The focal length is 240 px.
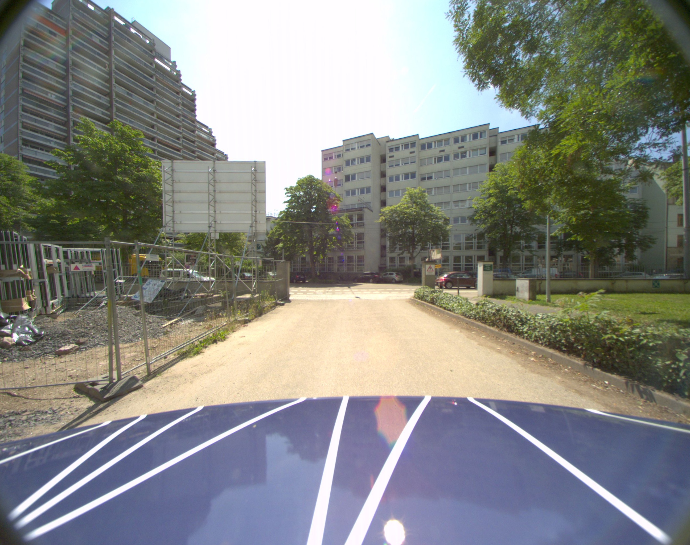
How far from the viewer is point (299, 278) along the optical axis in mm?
30852

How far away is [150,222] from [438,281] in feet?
63.3

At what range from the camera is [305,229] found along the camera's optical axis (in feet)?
96.6

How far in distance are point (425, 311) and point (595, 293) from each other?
10.6 m

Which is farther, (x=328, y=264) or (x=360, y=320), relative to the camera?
(x=328, y=264)

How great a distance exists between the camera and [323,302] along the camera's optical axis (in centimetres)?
1215

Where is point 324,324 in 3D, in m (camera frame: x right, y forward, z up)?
(-0.67, 7.42, -1.51)

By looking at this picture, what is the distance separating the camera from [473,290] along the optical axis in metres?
19.8

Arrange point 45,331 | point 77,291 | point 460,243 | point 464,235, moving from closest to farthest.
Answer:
1. point 45,331
2. point 77,291
3. point 464,235
4. point 460,243

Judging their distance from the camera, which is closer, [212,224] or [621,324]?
[621,324]

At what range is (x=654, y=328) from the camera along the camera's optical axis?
231 inches

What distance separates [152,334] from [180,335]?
2.18ft

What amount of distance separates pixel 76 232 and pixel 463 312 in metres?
48.2

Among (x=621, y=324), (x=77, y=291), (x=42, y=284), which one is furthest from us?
(x=77, y=291)

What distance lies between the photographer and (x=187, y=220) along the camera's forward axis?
11.8 meters

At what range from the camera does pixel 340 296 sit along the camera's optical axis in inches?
666

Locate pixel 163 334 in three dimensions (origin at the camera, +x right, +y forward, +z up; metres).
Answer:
(-5.09, 6.74, -1.64)

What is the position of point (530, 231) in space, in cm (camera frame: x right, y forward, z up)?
(2476, 3263, 593)

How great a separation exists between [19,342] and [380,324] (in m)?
7.72

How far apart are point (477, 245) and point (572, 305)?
38.7 meters

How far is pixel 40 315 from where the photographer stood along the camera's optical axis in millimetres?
7661

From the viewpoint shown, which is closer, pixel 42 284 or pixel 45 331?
pixel 45 331

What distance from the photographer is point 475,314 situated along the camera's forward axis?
6.36m
